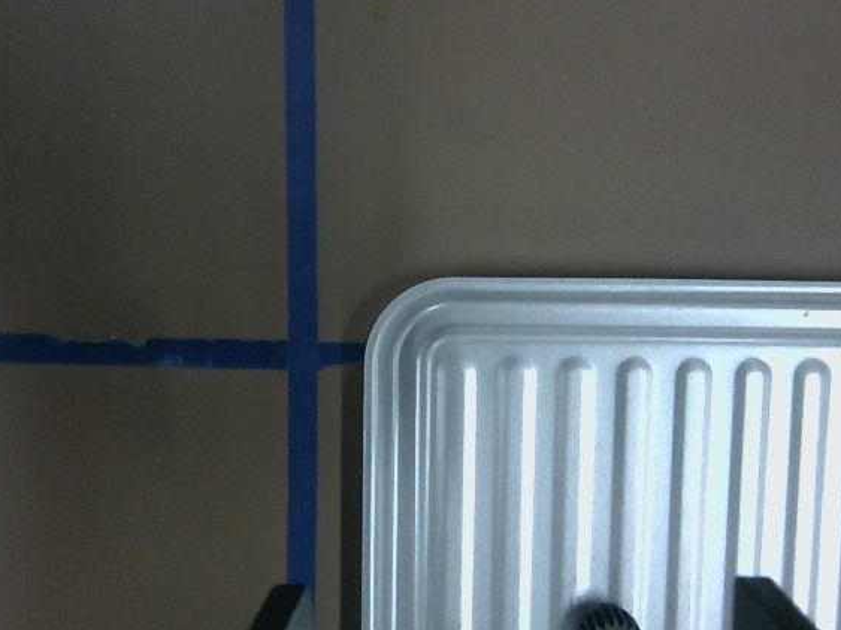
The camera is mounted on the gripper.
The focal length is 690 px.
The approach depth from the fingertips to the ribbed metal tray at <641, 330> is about 3 in.
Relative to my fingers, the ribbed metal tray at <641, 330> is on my right.
